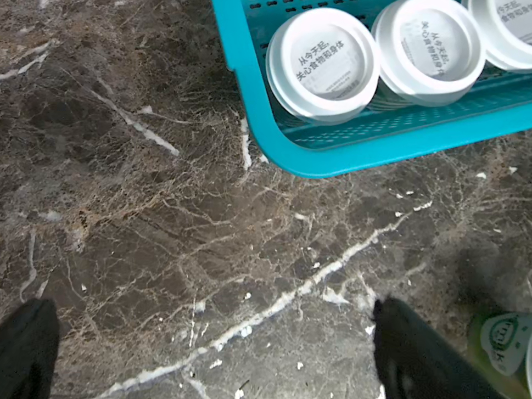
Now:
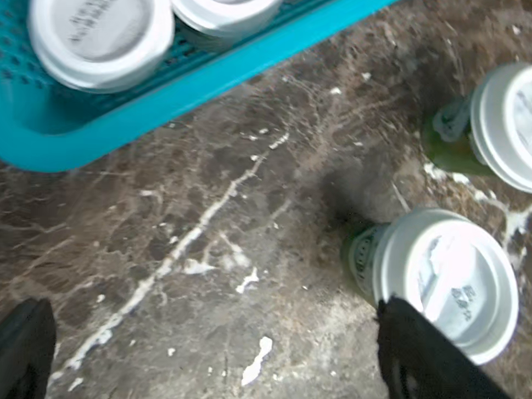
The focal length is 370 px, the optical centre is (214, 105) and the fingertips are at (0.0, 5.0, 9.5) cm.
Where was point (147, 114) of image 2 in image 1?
[361, 157]
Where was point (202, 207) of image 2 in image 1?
[345, 244]
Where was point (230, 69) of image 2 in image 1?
[431, 138]
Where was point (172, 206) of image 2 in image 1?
[320, 235]
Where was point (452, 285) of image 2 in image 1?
out of view
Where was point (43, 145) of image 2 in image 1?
[300, 156]
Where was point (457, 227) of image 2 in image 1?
out of view
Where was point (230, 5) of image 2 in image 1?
[432, 79]
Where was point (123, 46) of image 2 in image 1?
[337, 91]
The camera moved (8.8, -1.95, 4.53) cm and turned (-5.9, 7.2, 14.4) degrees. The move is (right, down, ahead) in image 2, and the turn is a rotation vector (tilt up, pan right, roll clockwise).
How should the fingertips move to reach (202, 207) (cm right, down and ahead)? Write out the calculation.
Same point in image 1: (345, 244)
Lens distortion: small
Without the rotation = (345, 244) rotated by (5.9, -7.2, -14.4) degrees = (316, 169)
Disparity in x = 316 − 202 = 114 px
Pixels from centre = 316 − 214 = 102 px
Depth = (focal length × move right − pixels from centre × move ahead) ÷ disparity = (370 × 8.8 − 102 × 4.53) ÷ 114 = (3256 − 462.06) ÷ 114 = 2793.94 ÷ 114 = 24.5 cm
Right of the camera ≈ -0.8 cm
Down from the camera ≈ 6.3 cm
Offset = (right, down, depth) − fingertips = (-0.8, 6.3, 24.5) − (0.0, 5.0, 9.5) = (-0.8, 1.3, 15.0) cm
Between the fingers? no
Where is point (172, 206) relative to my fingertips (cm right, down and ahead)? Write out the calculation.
Same point in image 1: (320, 235)
Lens distortion: small
Without the rotation = (320, 235) rotated by (5.9, -7.2, -14.4) degrees = (292, 168)
Disparity in x = 292 − 172 = 120 px
Pixels from centre = 292 − 214 = 78 px
Depth = (focal length × move right − pixels from centre × move ahead) ÷ disparity = (370 × 8.8 − 78 × 4.53) ÷ 120 = (3256 − 353.34) ÷ 120 = 2902.66 ÷ 120 = 24.2 cm
Right of the camera ≈ -2.8 cm
Down from the camera ≈ 6.2 cm
Offset = (right, down, depth) − fingertips = (-2.8, 6.2, 24.2) − (0.0, 5.0, 9.5) = (-2.8, 1.2, 14.7) cm
Between the fingers? no
